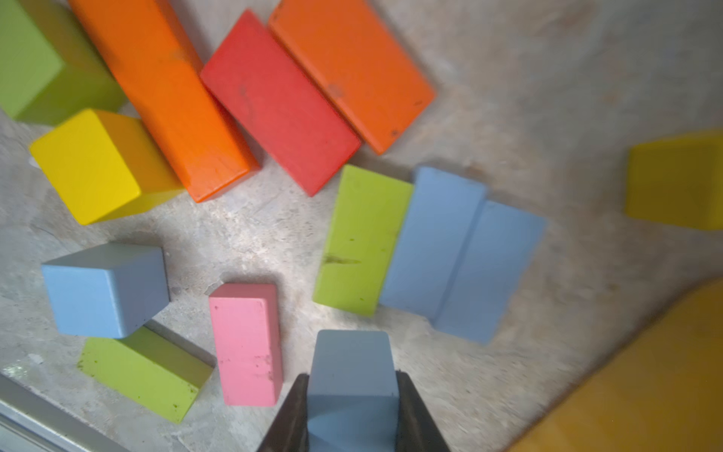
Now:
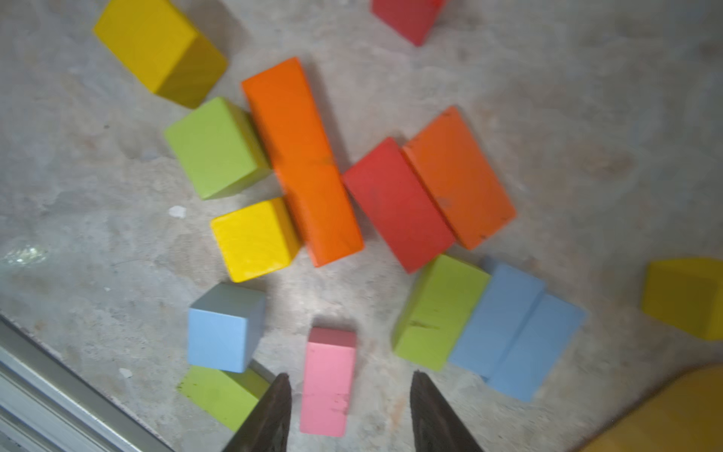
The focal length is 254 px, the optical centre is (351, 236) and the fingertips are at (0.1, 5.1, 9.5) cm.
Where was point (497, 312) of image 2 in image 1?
[429, 232]
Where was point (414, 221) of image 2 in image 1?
[302, 123]
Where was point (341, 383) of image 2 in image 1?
[259, 343]
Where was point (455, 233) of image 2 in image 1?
[358, 132]
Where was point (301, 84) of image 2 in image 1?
out of view
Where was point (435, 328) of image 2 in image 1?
[355, 262]
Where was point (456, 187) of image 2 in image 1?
[348, 68]
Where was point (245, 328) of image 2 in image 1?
[112, 282]
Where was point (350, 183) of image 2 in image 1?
[212, 83]
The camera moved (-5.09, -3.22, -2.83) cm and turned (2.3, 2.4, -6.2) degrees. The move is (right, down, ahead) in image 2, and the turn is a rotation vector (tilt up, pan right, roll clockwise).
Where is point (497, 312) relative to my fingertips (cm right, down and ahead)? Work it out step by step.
In image 1: (429, 232)
Lens distortion: small
Corrected for the turn = (429, 232) rotated by (-2.3, -2.4, 6.2) degrees = (417, 250)
Parallax in x = 417 − 497 = -80 px
Pixels from centre = 417 − 351 = 66 px
Depth = (focal length × move right − pixels from centre × move ahead) ÷ parallax = (254 × (-5.09) − 66 × (-2.83)) ÷ (-80) = (-1292.86 − (-186.78)) ÷ (-80) = -1106.08 ÷ (-80) = 13.8 cm
Right of the camera ≈ 7.9 cm
Down from the camera ≈ 3.8 cm
From the fingertips = (right, down, depth) − fingertips = (7.9, 3.8, 13.8) − (0.1, 5.1, 9.5) = (7.8, -1.3, 4.3) cm
Would closing now pinch that exact spot? no
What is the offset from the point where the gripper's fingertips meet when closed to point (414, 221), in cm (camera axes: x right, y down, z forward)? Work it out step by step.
In image 1: (302, 123)
Lens distortion: small
Corrected for the turn = (302, 123) rotated by (-2.3, -2.4, 6.2) degrees = (304, 129)
Parallax in x = 304 − 414 = -110 px
Pixels from centre = 304 − 351 = -47 px
Depth = (focal length × move right − pixels from centre × move ahead) ÷ parallax = (254 × (-5.09) − (-47) × (-2.83)) ÷ (-110) = (-1292.86 − 133.01) ÷ (-110) = -1425.87 ÷ (-110) = 13.0 cm
Right of the camera = (x − centre x) × depth ÷ focal length = (414 − 351) × 13.0 ÷ 254 = 3.2 cm
Down from the camera = (y − centre y) × depth ÷ focal length = (221 − 236) × 13.0 ÷ 254 = -0.8 cm
From the fingertips = (right, down, depth) − fingertips = (3.2, -0.8, 13.0) − (0.1, 5.1, 9.5) = (3.1, -5.9, 3.5) cm
Would closing now pinch that exact spot? no
